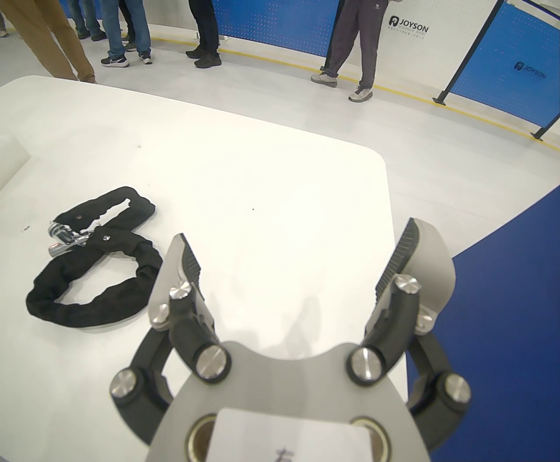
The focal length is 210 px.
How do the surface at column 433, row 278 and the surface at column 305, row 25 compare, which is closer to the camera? The surface at column 433, row 278
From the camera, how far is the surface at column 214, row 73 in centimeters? 206 cm
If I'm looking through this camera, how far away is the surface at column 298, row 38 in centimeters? 228 cm
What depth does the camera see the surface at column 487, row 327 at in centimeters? 33 cm
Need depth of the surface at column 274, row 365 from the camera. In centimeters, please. 6 cm
